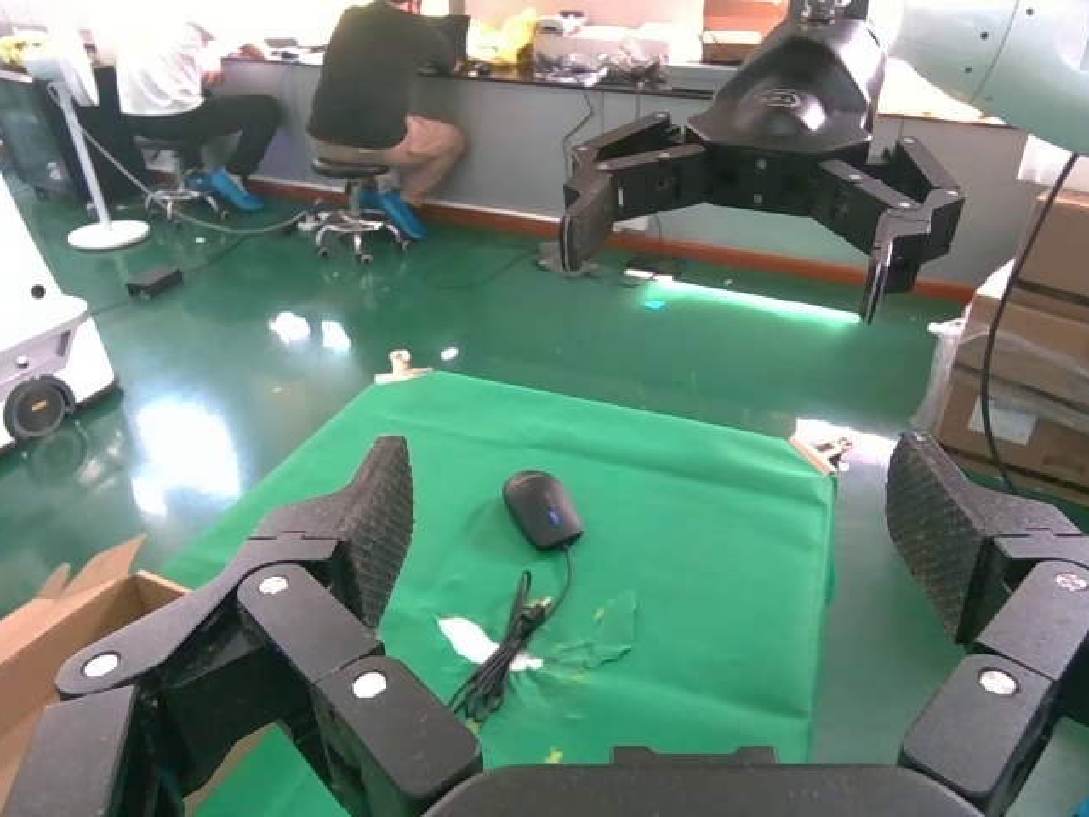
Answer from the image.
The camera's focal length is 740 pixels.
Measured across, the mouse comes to 6.1 centimetres.
